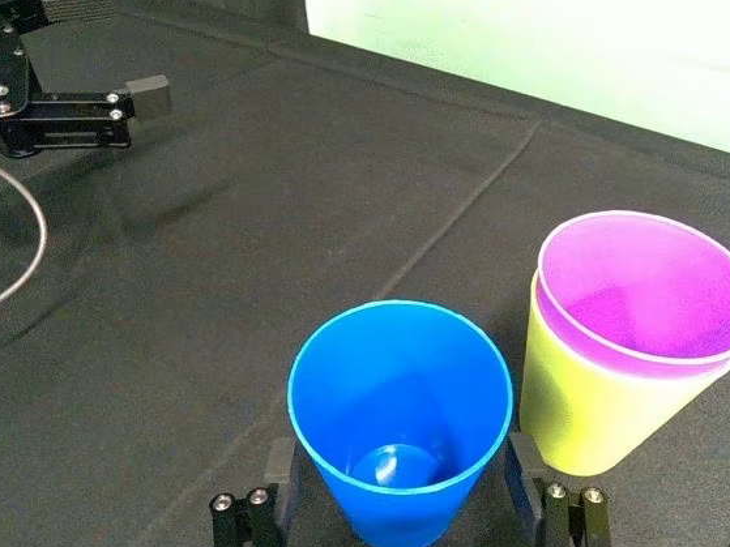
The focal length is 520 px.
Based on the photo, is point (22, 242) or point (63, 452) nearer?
point (63, 452)

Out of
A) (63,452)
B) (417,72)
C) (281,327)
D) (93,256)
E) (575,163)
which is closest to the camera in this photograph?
(63,452)

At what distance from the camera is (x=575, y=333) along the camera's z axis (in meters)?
0.145

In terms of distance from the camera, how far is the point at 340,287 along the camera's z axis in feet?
0.938

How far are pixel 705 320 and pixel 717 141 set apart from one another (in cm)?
54.6

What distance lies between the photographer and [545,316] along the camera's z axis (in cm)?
15.6

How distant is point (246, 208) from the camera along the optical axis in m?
0.339

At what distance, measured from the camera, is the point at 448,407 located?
0.185 m

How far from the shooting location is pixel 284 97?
17.59 inches

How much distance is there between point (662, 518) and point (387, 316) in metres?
0.135

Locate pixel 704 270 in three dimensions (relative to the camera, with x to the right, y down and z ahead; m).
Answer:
(0.111, -0.001, 0.165)

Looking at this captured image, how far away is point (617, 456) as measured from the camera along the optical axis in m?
0.189

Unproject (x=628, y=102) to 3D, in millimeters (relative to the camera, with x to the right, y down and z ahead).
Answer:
(325, -211, 632)

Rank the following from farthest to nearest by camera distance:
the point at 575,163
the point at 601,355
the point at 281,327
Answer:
1. the point at 575,163
2. the point at 281,327
3. the point at 601,355

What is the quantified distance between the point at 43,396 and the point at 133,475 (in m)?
0.069

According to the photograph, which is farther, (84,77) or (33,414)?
(84,77)

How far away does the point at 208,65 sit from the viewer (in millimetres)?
499

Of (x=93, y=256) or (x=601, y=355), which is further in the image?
(x=93, y=256)

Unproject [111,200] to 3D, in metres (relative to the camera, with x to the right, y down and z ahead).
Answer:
(-0.172, -0.050, 0.351)

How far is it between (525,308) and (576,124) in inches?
7.69

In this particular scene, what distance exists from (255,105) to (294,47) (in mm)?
119

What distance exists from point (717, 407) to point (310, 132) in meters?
0.318

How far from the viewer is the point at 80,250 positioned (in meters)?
0.317
